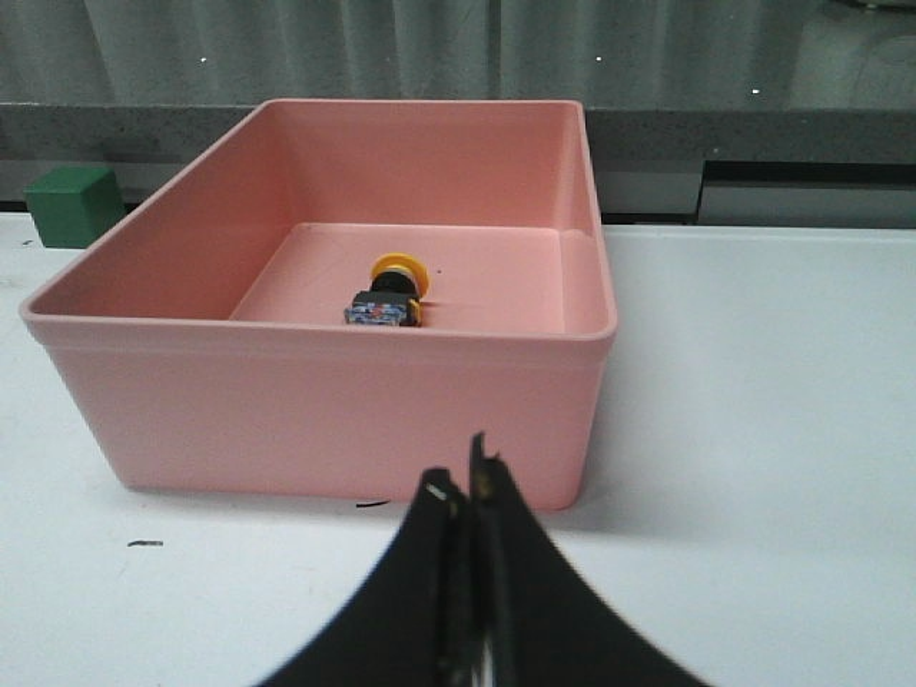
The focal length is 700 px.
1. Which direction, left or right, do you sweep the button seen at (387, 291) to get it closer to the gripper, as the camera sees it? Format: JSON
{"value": "right"}
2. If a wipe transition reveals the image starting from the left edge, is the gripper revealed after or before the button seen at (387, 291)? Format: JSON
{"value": "after"}
